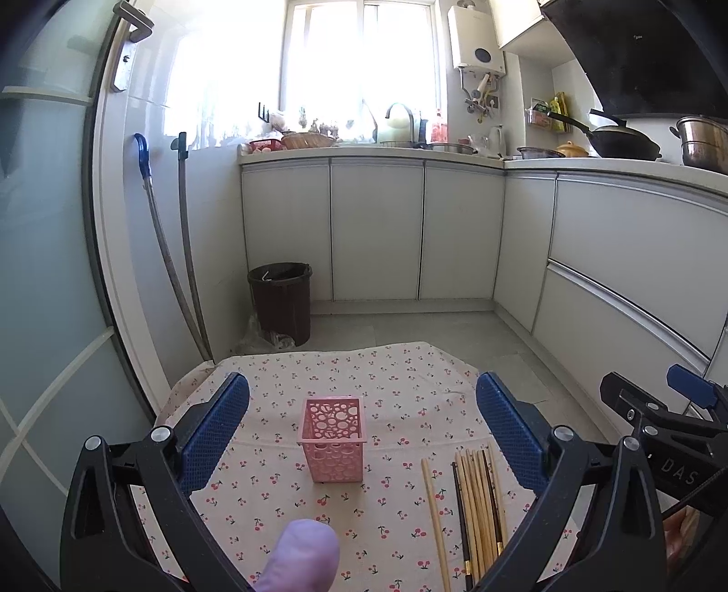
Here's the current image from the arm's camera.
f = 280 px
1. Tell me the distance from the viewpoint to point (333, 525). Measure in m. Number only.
0.253
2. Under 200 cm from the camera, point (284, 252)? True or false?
true
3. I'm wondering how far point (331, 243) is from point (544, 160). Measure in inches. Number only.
37.4
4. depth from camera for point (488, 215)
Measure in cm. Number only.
118.0
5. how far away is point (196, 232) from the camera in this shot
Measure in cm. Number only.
76.7
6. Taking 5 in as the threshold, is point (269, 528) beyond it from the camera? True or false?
true
